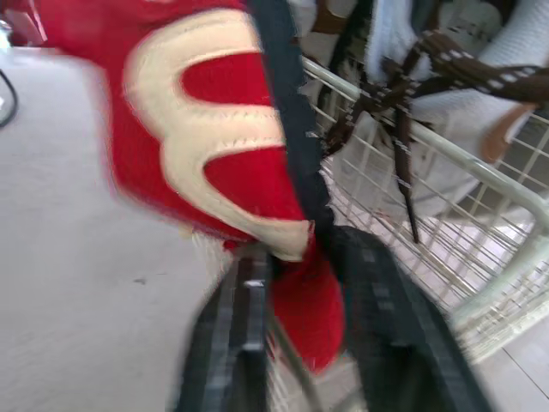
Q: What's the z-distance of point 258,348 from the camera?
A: approximately 6.2 cm
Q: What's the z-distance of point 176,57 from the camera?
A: approximately 7.6 cm
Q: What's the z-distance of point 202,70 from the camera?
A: approximately 7.7 cm
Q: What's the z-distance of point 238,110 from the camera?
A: approximately 7.9 cm
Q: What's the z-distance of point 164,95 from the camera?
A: approximately 7.7 cm
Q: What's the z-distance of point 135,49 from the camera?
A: approximately 7.6 cm
